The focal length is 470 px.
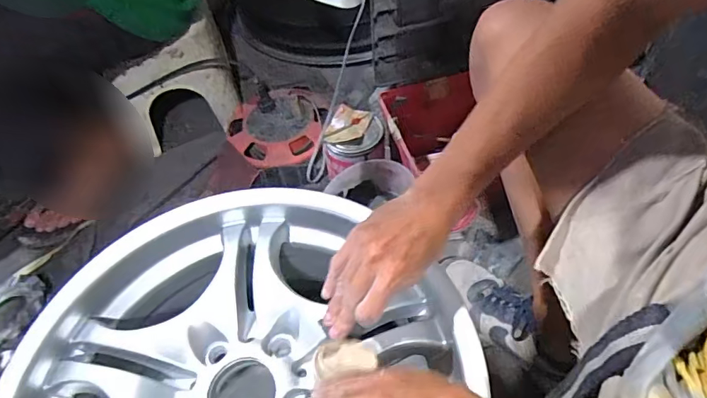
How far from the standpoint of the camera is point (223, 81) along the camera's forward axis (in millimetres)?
893

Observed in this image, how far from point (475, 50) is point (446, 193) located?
183 mm

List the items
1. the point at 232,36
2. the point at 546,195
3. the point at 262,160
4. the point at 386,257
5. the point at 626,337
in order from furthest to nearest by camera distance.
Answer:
the point at 232,36 > the point at 262,160 > the point at 546,195 > the point at 386,257 > the point at 626,337

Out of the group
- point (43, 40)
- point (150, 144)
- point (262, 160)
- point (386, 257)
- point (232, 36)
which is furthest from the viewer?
point (232, 36)

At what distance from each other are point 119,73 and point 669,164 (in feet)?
2.661

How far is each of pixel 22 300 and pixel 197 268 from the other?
1.222ft

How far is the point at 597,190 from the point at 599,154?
0.042m

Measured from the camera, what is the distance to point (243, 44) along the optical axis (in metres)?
1.093

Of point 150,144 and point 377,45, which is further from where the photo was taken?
point 150,144

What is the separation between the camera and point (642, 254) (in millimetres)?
400

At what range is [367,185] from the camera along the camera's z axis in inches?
31.48

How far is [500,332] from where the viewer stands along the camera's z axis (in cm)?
62.6

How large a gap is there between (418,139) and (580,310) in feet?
1.586

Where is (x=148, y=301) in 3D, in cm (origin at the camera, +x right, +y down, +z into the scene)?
(-24.8, 12.3, 57.1)

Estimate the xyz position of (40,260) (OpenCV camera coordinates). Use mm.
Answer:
(-538, 106, 813)

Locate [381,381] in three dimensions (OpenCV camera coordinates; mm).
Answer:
(22, 144, 374)

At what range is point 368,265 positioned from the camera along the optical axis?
0.425 meters

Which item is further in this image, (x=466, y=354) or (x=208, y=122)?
(x=208, y=122)

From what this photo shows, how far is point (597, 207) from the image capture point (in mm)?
431

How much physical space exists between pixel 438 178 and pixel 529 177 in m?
0.145

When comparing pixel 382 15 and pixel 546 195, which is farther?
pixel 382 15

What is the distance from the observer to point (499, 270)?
0.760 m

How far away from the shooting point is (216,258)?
0.605 m
